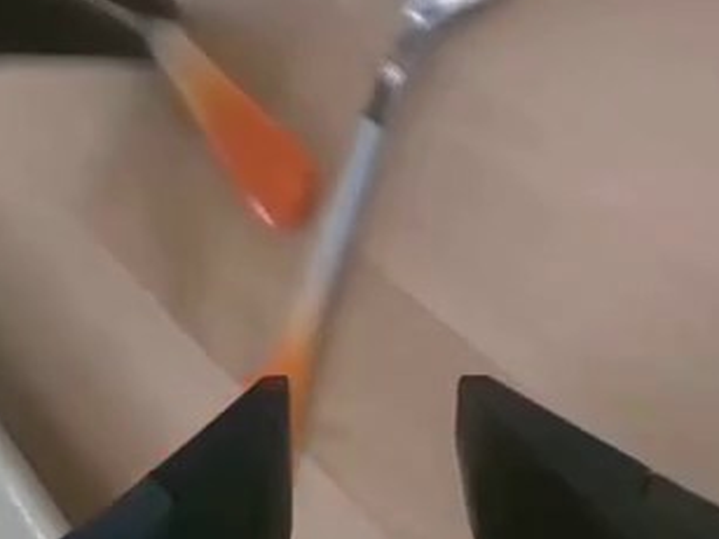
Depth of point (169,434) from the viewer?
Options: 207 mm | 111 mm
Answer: 207 mm
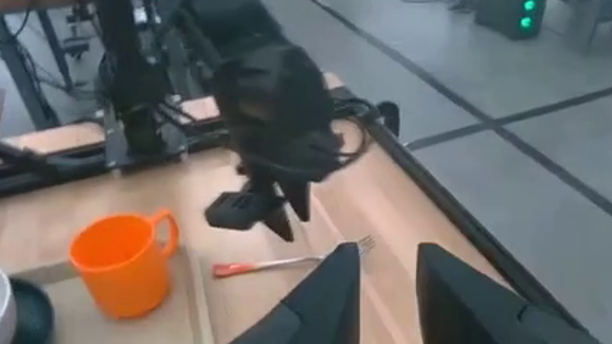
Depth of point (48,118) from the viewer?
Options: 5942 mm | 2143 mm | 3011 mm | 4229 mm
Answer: 2143 mm
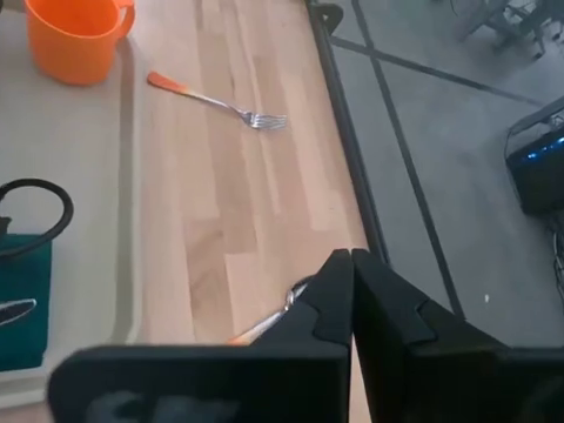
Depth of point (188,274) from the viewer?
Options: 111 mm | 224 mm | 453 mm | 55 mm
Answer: 453 mm
